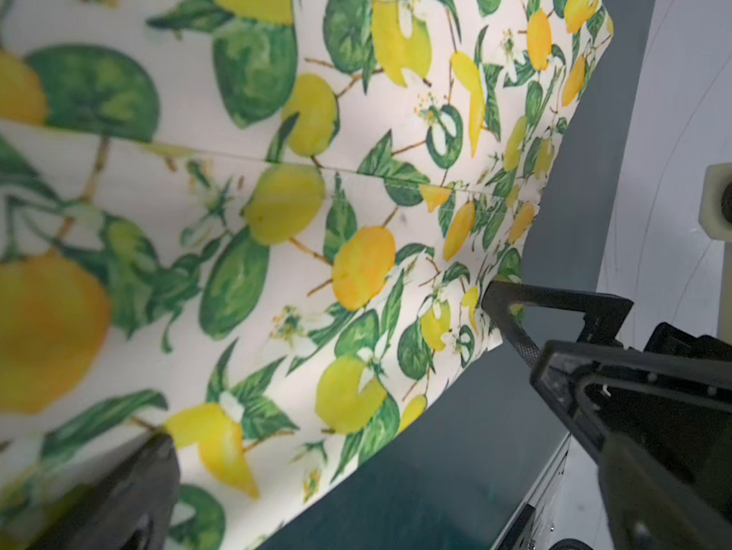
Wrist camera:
Prompt: I'm teleoperating. How do I nudge the gripper in its own frame to get to the lemon-print skirt at (176,99)? Use inches.
Response: Left 1.5 in / up 2.8 in / forward 0.8 in.

